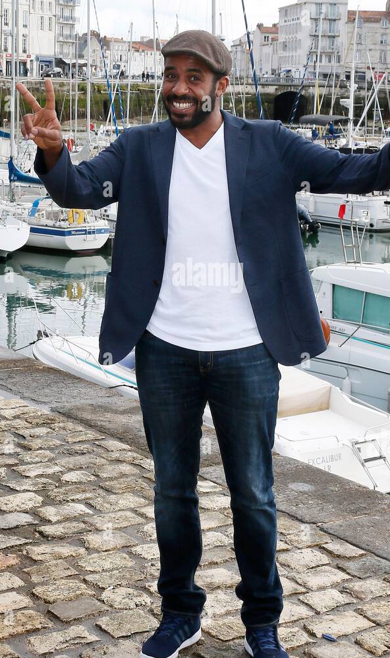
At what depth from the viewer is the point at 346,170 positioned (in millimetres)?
2860

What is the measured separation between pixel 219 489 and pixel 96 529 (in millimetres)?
799

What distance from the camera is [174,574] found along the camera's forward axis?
323cm

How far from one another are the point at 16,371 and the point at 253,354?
4486mm

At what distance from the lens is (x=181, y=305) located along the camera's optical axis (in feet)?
9.73

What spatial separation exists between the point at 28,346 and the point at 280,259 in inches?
430

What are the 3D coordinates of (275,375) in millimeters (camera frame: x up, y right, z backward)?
(-145, 250, -3048)

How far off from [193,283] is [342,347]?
10.5 m

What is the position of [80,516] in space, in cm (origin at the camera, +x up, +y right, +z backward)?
(-85, -52, -449)

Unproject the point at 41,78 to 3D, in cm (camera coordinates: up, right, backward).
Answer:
(1949, -1189, -7604)

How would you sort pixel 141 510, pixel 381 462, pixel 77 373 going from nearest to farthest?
pixel 141 510 → pixel 381 462 → pixel 77 373

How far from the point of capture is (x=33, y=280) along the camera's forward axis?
82.1ft

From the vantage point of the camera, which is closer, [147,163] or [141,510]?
[147,163]

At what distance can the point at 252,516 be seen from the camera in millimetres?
3069

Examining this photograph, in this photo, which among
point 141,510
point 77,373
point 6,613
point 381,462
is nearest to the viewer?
point 6,613

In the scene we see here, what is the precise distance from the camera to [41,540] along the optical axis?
166 inches

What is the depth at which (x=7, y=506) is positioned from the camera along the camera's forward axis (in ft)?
15.0

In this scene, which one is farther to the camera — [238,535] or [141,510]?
[141,510]

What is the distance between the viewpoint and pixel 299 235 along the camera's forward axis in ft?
10.2

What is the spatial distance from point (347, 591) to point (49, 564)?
119 cm

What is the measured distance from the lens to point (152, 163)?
2993 millimetres

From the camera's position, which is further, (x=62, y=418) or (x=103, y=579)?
(x=62, y=418)

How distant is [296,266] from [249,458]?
0.61 meters
